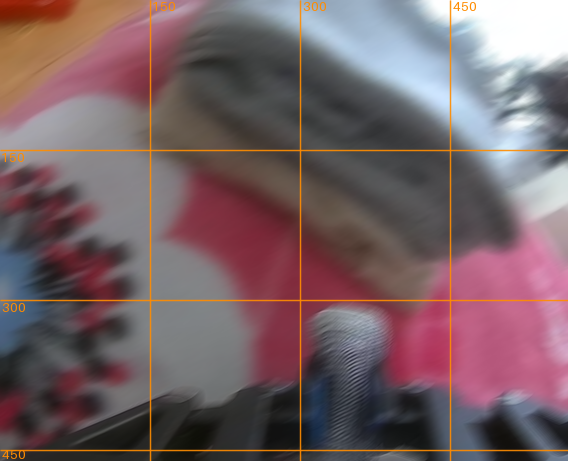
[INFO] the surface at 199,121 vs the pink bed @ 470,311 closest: The surface at 199,121.
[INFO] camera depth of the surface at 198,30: 206mm.
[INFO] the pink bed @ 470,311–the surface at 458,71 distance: 204mm.
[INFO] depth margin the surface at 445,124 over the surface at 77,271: 52mm.
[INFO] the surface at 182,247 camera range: 211mm.
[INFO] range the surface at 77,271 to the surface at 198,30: 126mm.
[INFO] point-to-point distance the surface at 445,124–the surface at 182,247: 150mm.
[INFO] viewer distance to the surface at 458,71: 318mm.
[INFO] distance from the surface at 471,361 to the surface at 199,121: 277mm.
